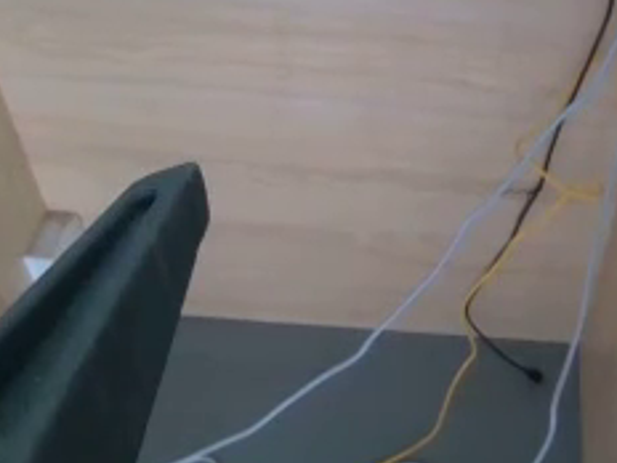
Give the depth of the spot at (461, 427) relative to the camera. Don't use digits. One hundred twenty-four centimetres.
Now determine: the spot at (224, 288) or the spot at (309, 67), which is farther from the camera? The spot at (224, 288).
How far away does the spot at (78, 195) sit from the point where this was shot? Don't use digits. One hundred twenty-seven centimetres.
